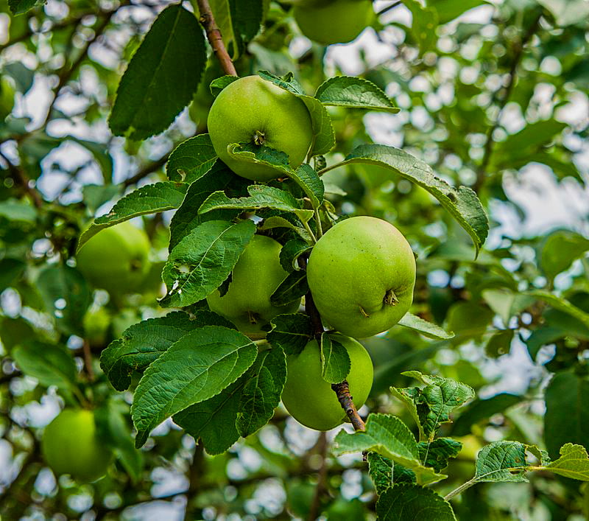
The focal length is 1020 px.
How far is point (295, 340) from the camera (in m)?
0.59
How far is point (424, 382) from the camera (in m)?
0.57
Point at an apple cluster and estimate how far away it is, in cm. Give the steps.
Position in the image: (333, 267)
Endpoints: (251, 78), (357, 405)
Span in pixels = √((357 - 251)² + (405 - 78)²) = 344 px
Physical span ≈ 19.7 cm
Depth = focal length · physical span / span in pixels = 1020 · 19.7 / 344 = 58.4 cm
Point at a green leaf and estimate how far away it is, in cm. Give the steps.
Position in the image: (431, 183)
Endpoints: (363, 144), (488, 225)
Span in pixels = √((488 - 363)² + (225 - 144)²) = 149 px
Physical span ≈ 8.9 cm
Depth = focal length · physical span / span in pixels = 1020 · 8.9 / 149 = 60.9 cm
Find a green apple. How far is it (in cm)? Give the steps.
Position in the image: (361, 275)
Endpoints: (358, 337), (364, 217)
Span in pixels = √((364 - 358)² + (337 - 217)²) = 120 px
Physical span ≈ 6.7 cm
Depth = focal length · physical span / span in pixels = 1020 · 6.7 / 120 = 57.0 cm
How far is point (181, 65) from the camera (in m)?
0.76
